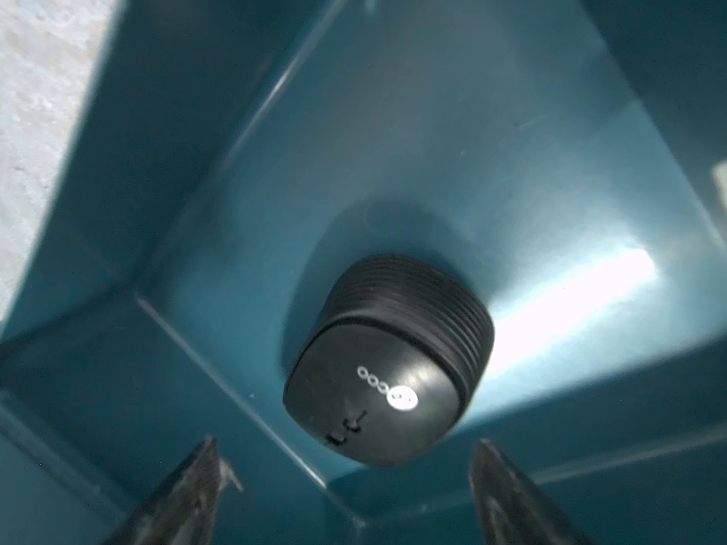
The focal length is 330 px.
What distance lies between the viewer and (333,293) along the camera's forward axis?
0.410ft

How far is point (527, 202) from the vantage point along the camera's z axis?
0.10 metres

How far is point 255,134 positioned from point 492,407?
5.43 inches

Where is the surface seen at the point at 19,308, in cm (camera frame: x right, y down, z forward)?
(-10.5, 1.0, 9.5)

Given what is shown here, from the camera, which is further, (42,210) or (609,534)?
(42,210)

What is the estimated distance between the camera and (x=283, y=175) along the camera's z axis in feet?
0.40

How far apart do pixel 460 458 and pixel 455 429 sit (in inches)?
0.62

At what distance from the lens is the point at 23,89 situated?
14.1cm

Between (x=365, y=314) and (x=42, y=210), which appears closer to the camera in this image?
(x=365, y=314)

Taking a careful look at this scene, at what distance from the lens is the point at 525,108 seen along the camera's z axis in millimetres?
94

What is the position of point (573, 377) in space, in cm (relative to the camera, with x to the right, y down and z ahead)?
(7.7, 3.6, 12.3)

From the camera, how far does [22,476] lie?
8.6cm

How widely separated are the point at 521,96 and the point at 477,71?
1.4 centimetres

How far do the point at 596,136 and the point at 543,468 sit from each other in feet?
0.40

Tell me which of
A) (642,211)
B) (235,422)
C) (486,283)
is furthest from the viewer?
(235,422)

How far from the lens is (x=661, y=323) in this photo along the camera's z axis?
108 millimetres

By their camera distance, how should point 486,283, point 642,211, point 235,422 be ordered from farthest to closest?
point 235,422 > point 486,283 > point 642,211

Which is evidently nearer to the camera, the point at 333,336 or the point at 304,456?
the point at 333,336

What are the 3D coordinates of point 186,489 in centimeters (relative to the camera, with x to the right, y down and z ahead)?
(-4.1, 4.7, 7.4)

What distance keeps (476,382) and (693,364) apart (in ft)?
0.24

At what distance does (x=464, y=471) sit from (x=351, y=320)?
104 mm

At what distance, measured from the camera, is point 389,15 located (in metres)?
0.09

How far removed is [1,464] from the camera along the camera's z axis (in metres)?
0.09
